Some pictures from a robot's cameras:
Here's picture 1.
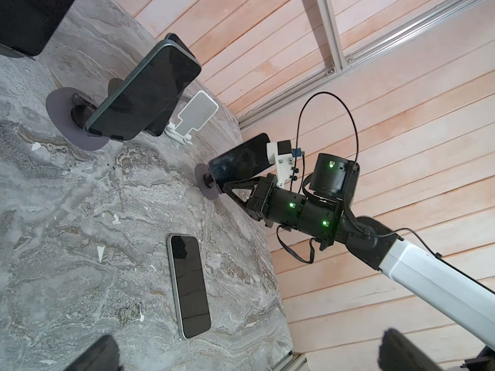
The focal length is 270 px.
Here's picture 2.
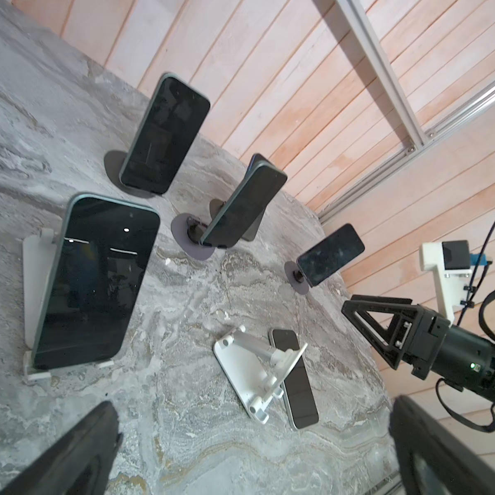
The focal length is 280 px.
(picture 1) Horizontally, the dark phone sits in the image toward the left.
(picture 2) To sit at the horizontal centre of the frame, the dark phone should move left.
